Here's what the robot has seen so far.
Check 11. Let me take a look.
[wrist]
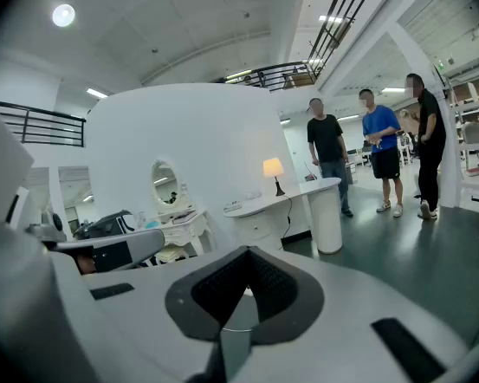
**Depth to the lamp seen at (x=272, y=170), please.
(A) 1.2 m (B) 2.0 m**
A

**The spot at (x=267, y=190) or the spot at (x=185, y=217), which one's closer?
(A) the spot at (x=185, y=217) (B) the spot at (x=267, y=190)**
A

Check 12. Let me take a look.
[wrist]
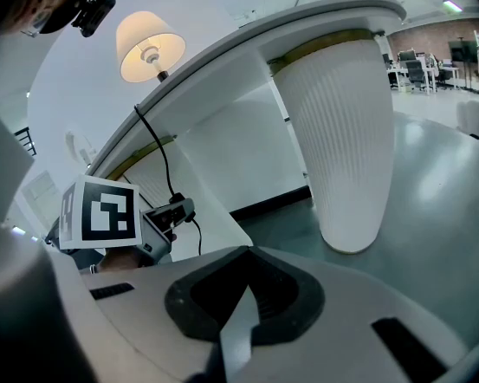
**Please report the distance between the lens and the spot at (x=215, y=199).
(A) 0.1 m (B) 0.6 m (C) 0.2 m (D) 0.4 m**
B

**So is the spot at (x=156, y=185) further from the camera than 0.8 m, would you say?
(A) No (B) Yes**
A

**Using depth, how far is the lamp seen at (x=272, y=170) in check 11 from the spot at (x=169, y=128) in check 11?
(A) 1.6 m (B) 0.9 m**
A

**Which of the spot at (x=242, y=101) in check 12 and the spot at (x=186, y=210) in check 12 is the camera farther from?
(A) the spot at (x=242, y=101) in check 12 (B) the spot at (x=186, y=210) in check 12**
A

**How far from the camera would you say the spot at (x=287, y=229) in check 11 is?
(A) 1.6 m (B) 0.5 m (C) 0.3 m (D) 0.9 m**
A

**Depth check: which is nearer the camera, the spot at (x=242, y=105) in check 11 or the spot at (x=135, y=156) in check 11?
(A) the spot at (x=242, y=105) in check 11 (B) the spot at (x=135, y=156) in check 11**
A

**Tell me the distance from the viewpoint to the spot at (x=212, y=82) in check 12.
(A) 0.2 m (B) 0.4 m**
A

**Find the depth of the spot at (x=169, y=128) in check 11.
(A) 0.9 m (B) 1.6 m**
B

